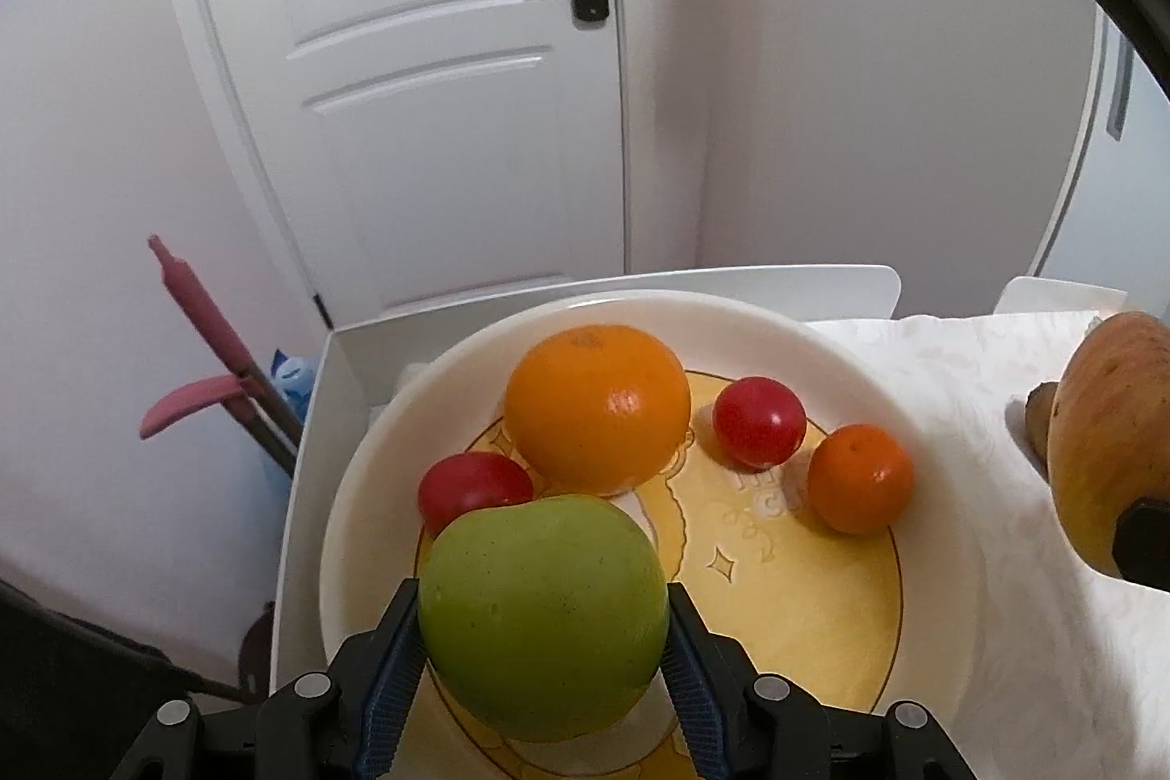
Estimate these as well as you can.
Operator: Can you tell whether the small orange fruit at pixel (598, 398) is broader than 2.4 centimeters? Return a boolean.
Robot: True
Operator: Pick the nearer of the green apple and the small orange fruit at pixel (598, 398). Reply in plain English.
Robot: Pretty sure it's the green apple.
